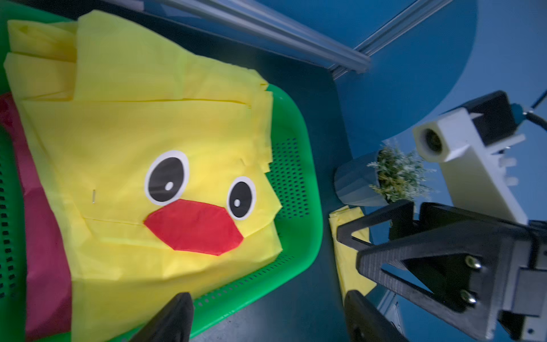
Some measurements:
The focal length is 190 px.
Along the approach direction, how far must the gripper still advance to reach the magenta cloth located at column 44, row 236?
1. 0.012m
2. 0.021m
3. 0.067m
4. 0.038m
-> 3. 0.067m
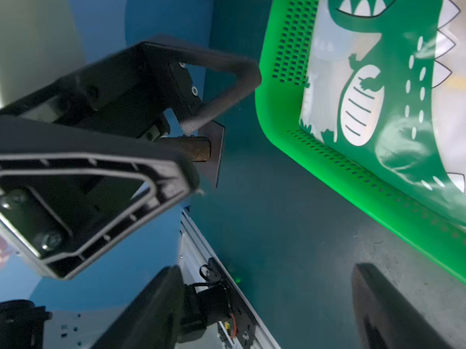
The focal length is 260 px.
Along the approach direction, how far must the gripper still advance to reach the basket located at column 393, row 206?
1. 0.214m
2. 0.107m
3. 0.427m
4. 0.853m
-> 2. 0.107m
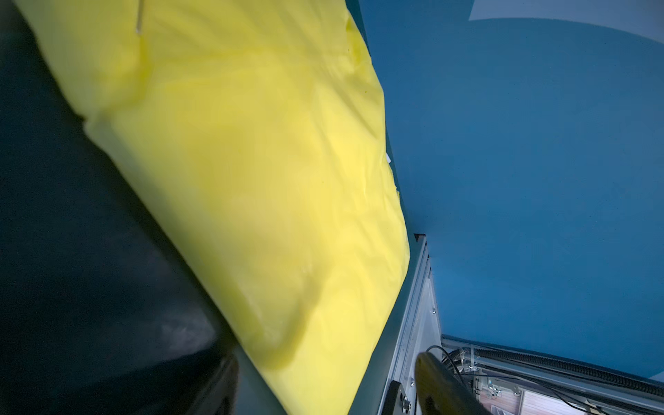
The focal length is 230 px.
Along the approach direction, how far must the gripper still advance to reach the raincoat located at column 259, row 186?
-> 0.032m
